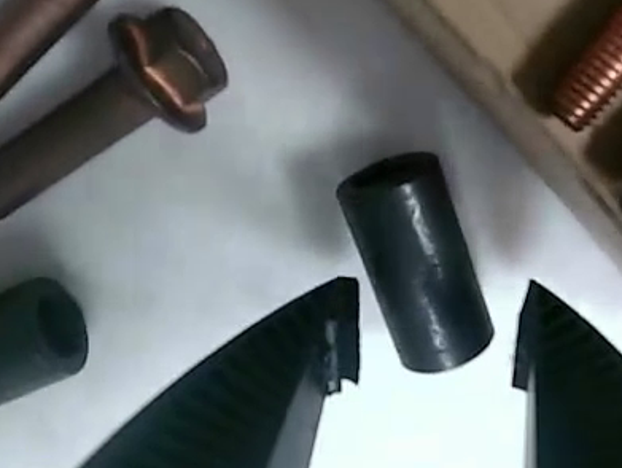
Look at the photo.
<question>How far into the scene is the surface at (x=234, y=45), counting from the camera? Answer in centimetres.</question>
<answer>12.5cm</answer>
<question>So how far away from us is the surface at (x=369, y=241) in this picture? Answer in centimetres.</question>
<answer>12.0cm</answer>
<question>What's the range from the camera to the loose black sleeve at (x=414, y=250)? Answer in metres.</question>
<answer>0.118m</answer>
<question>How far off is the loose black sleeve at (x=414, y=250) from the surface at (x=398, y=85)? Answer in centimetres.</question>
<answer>3.0cm</answer>
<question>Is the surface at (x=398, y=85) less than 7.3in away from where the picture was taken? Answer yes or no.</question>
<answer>Yes</answer>
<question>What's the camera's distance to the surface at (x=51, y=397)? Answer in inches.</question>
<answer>5.8in</answer>
